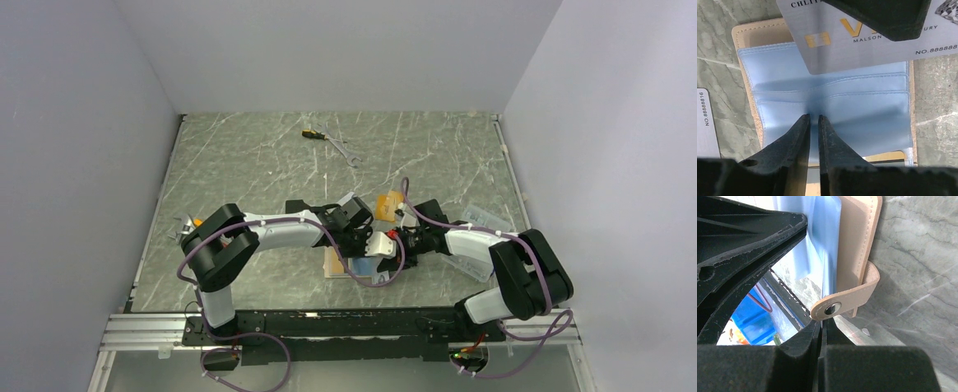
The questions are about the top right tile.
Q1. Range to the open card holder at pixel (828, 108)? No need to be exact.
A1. 15 cm

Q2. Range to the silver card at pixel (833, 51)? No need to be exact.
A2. 12 cm

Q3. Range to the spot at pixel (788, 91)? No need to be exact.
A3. 15 cm

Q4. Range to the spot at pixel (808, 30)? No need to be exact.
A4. 11 cm

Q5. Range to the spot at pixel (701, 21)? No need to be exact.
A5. 14 cm

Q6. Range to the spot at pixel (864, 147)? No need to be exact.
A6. 15 cm

